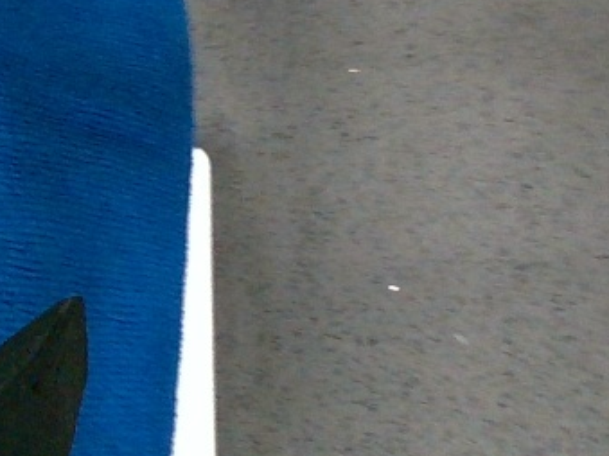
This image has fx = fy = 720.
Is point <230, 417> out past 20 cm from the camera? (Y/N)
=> Y
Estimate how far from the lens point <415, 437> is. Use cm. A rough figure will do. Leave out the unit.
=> 31
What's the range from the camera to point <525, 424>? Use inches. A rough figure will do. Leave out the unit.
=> 12
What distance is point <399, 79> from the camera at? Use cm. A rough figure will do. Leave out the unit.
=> 35
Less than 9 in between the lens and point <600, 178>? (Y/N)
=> N
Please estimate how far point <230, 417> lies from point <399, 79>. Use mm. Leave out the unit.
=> 175
